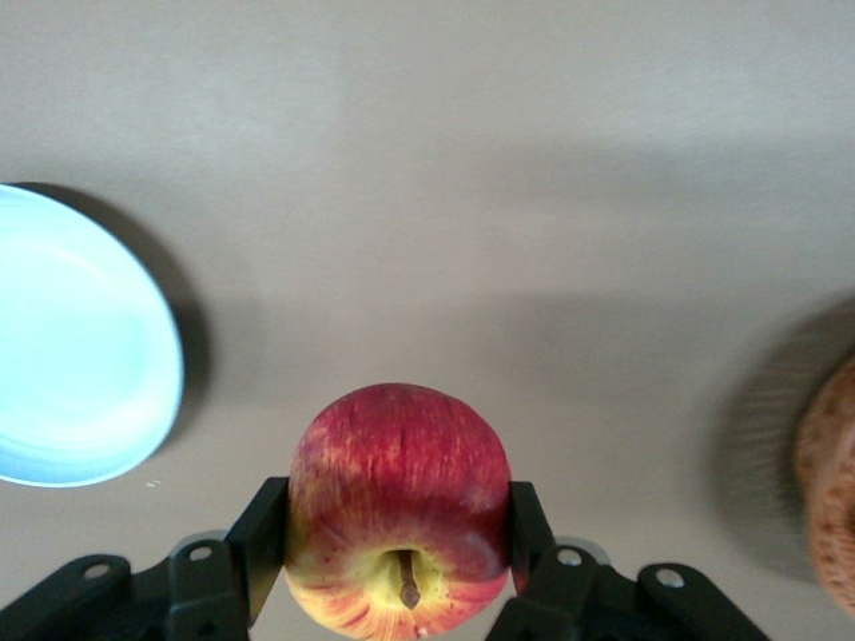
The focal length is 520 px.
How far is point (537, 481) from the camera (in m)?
0.372
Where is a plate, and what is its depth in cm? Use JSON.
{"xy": [90, 343], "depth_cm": 33.0}
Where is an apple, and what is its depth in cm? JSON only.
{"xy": [396, 546], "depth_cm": 12.9}
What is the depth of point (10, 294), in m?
0.320
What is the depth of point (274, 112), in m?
0.289
